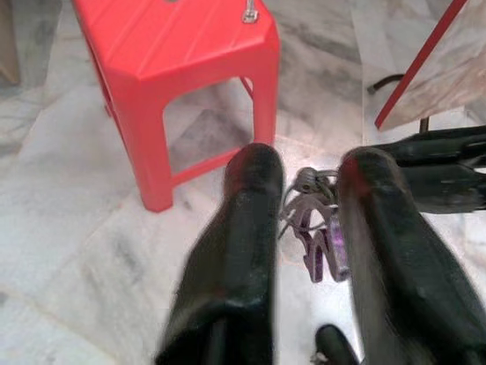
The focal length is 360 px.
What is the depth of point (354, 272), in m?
0.080
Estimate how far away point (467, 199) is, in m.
0.141
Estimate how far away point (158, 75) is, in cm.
48.4
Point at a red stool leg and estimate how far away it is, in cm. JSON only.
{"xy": [142, 126], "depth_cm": 55.5}
